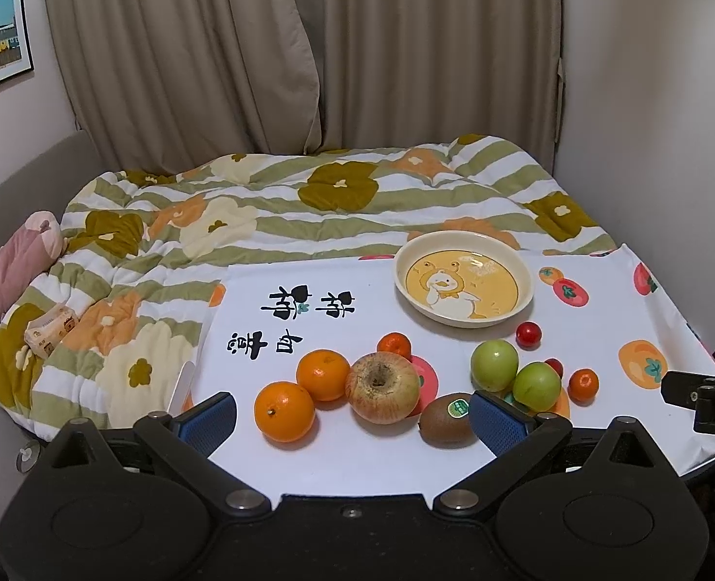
Is it the case that pixel (356, 293) is closer to the camera than pixel (258, 195)?

Yes.

Pixel (634, 150) or pixel (228, 327), farther from camera?

Pixel (634, 150).

Check: pixel (533, 27) nearer than 0.4 m to camera?

No.

Of pixel (555, 110) and pixel (624, 183), which sits deeper in the scene?

Pixel (555, 110).

